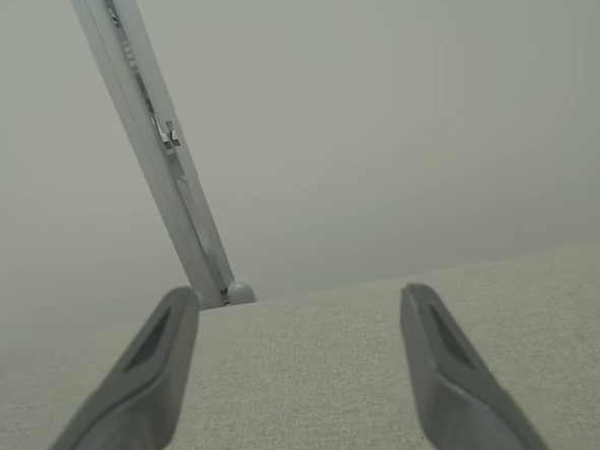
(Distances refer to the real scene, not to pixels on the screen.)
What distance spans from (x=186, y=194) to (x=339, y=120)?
9.78 inches

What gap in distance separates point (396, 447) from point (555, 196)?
50.9cm

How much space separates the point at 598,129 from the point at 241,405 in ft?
1.81

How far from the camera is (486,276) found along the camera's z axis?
43.3cm

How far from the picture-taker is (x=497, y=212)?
688mm

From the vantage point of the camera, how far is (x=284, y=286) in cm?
78.6

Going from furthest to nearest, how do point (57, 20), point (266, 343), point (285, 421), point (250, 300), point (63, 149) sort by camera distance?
1. point (250, 300)
2. point (63, 149)
3. point (57, 20)
4. point (266, 343)
5. point (285, 421)

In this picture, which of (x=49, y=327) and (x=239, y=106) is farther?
(x=49, y=327)

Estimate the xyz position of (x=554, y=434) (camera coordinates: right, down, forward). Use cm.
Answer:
(13.6, 11.2, 26.3)

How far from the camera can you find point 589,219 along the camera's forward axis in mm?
674

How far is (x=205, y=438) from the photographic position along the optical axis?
31.4cm

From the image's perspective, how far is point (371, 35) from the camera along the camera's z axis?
618 mm

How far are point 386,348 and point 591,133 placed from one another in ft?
1.46

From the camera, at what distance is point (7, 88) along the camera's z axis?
68.4 cm

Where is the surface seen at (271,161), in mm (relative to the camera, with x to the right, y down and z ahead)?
(-40, -87, 702)

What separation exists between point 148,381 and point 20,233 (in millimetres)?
814

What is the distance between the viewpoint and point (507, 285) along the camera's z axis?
0.41 m

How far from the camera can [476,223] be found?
0.70 meters

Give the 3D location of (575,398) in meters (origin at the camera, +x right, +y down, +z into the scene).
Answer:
(0.157, 0.099, 0.283)

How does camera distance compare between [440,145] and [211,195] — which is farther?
[211,195]

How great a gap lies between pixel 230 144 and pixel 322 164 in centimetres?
13.1

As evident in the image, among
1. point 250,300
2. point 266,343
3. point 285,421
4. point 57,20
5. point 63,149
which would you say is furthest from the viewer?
point 250,300

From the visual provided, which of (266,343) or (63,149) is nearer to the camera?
(266,343)
